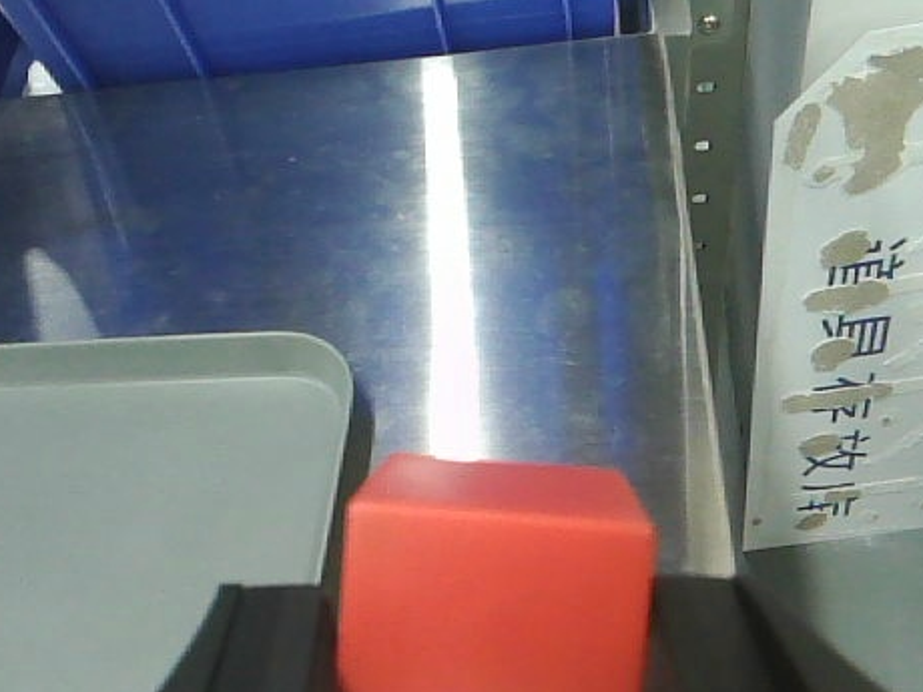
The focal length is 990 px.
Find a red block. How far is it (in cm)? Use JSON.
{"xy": [496, 578], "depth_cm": 10.1}
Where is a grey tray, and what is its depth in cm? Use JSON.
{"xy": [55, 502], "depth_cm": 36.0}
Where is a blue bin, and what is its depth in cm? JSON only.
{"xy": [117, 7], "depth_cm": 52.0}
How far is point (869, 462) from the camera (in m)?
1.065
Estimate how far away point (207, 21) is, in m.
0.529
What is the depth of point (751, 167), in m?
0.839
